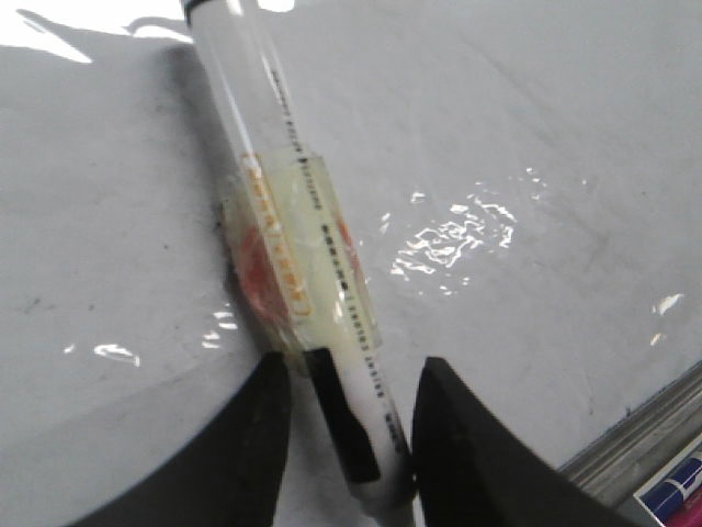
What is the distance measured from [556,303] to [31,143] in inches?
6.03

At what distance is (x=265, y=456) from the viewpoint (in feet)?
0.302

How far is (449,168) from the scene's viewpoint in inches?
6.38

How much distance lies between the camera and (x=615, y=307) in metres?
0.191

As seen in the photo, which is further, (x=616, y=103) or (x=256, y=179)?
(x=616, y=103)

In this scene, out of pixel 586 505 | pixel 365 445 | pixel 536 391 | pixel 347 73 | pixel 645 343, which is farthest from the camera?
pixel 645 343

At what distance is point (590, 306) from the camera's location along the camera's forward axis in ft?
0.607

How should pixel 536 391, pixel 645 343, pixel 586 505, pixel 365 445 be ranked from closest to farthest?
pixel 586 505 → pixel 365 445 → pixel 536 391 → pixel 645 343

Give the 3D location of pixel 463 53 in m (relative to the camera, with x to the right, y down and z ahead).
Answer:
(0.035, -0.059, 0.170)

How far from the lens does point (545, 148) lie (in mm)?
183

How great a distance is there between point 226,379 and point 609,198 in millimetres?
149

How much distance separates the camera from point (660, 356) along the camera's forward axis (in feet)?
0.655

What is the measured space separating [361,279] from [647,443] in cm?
13.3

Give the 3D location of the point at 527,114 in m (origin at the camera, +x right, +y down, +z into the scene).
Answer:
(0.058, -0.042, 0.181)

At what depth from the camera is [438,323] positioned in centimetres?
15.4

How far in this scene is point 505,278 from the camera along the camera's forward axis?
0.551 ft

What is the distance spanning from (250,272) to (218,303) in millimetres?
15

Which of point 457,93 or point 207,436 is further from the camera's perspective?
point 457,93

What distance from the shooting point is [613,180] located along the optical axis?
19.9 centimetres

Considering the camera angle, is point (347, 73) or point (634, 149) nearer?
point (347, 73)

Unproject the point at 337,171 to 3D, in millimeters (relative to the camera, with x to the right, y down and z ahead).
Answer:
(-4, -19, 144)

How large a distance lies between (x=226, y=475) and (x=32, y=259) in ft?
0.217

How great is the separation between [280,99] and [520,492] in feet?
0.268
